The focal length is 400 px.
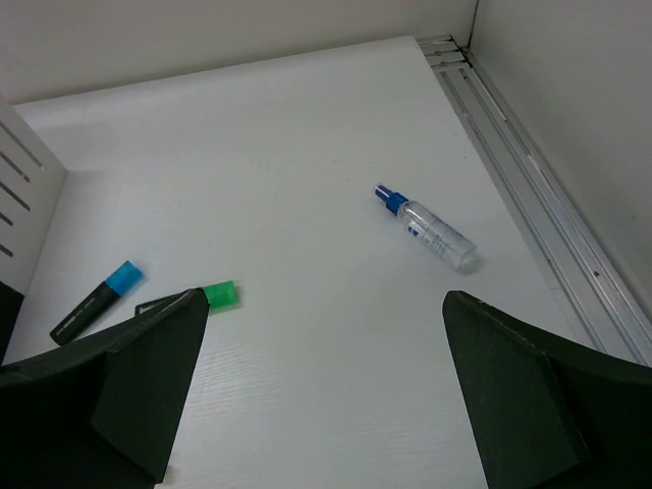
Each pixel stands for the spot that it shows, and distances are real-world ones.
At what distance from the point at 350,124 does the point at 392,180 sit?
0.365 feet

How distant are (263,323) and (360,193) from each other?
0.630ft

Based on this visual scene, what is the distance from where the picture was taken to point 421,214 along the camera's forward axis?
0.430 metres

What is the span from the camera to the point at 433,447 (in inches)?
13.29

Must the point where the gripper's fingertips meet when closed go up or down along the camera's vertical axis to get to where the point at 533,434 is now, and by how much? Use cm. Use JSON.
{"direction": "down", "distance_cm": 2.0}

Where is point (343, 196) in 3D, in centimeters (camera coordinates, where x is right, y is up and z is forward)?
(2.6, 5.6, 48.3)

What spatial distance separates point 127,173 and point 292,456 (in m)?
0.403

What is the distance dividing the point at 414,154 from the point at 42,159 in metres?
0.463

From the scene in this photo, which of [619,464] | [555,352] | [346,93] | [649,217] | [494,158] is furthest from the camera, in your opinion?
[346,93]

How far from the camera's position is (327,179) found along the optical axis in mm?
497

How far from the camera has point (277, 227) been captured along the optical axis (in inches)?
18.30

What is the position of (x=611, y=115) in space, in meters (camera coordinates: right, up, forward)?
(0.317, 0.139, 0.434)

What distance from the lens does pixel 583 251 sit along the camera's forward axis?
45.2 centimetres

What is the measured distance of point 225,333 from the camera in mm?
403

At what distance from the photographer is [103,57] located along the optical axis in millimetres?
587

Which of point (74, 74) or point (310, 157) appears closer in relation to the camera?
point (310, 157)

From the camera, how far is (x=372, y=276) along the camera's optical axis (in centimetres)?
42.5

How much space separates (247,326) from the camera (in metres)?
0.405

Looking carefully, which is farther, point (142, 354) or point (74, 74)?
point (74, 74)

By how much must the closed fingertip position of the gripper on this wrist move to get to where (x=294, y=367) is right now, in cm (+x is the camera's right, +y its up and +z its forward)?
(-2.6, -9.7, 23.2)

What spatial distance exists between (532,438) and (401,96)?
0.549m

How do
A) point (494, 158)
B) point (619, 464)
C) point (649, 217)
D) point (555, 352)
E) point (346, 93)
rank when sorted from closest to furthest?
point (619, 464) < point (555, 352) < point (649, 217) < point (494, 158) < point (346, 93)

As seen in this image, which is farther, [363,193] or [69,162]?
[69,162]

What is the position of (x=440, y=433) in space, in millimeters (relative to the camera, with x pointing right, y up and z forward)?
(102, -164, 343)

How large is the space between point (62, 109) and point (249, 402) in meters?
0.536

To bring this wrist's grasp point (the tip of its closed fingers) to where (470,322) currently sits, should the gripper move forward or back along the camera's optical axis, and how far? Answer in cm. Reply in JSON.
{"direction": "back", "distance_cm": 2.8}

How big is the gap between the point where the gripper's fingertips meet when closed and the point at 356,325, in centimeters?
25.9
